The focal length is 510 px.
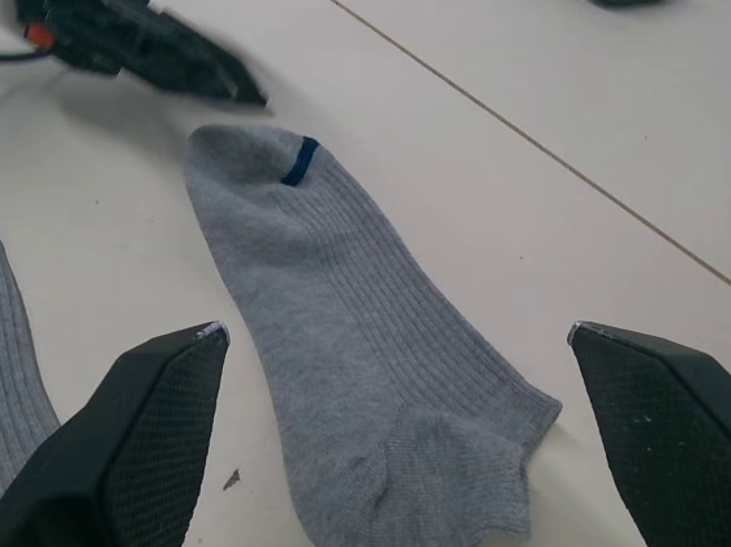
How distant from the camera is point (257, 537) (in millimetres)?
144

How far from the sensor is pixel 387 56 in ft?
1.094

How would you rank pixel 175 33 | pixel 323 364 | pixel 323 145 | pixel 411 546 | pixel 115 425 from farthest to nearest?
pixel 323 145, pixel 175 33, pixel 323 364, pixel 411 546, pixel 115 425

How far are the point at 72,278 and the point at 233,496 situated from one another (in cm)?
11.2

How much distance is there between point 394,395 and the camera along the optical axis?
175mm

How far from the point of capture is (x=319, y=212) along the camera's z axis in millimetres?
229

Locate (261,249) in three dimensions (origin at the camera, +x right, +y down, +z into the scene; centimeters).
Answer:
(-4.4, -1.0, 21.3)

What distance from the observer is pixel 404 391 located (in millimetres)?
177

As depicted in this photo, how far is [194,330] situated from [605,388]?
76 mm

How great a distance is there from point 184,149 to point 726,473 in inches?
9.90

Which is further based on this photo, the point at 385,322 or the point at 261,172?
the point at 261,172

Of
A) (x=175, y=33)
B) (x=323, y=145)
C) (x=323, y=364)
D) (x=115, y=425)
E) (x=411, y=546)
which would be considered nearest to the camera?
(x=115, y=425)

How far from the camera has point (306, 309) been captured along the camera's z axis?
0.197 m

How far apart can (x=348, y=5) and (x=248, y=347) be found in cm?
30.2

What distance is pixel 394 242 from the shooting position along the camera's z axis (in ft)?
0.718

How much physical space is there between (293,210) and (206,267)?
47 millimetres

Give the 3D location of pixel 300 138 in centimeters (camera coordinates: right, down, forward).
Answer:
(-3.2, -6.6, 25.0)

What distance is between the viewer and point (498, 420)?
170 mm

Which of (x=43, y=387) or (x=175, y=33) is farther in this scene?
(x=175, y=33)

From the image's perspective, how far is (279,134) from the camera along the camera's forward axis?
0.247 m

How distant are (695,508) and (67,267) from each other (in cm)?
21.6

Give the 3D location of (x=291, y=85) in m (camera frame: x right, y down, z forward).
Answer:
(-0.044, -0.111, 0.300)

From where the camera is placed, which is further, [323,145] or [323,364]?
[323,145]
